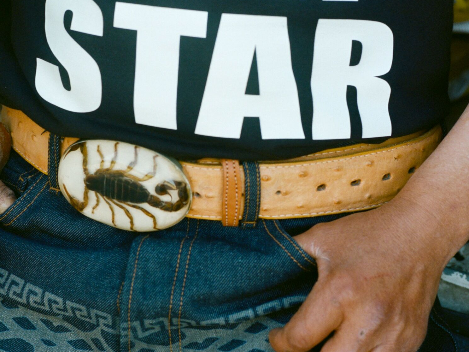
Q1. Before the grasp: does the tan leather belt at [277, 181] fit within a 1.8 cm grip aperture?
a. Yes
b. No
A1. b.

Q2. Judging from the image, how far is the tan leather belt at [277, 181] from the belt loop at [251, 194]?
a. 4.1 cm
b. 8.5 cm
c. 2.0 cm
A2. c.

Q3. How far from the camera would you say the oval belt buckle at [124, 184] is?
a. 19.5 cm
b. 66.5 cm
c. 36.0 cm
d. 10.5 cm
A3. b.

